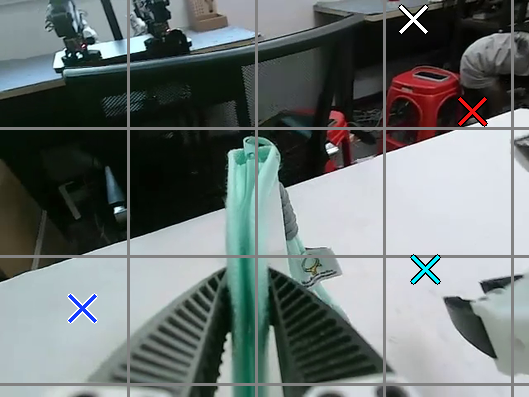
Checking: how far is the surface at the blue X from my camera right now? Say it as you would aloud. Four hundred twenty-six millimetres.
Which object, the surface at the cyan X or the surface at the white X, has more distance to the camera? The surface at the white X.
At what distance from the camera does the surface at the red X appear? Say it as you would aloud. One thousand six hundred eighty millimetres.
